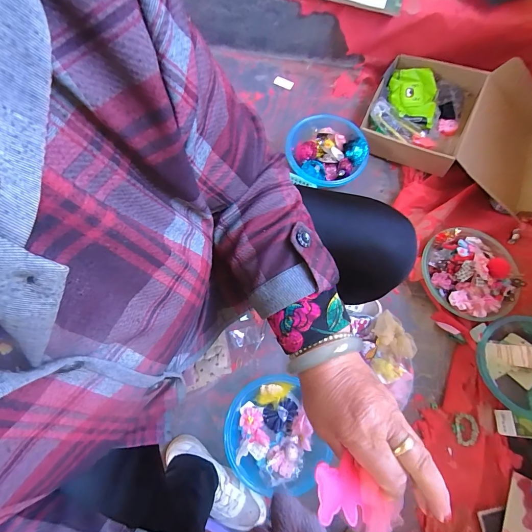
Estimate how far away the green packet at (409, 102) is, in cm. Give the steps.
Endpoints: (427, 68), (428, 129)
Actual size ≈ 18.0 cm
Apparent size = √((428 - 427)² + (129 - 68)²) = 61 px
Focal length ≈ 300 px
Distance from the camera = focal length · actual size / apparent size = 300 · 18.0 / 61 = 88.5 cm
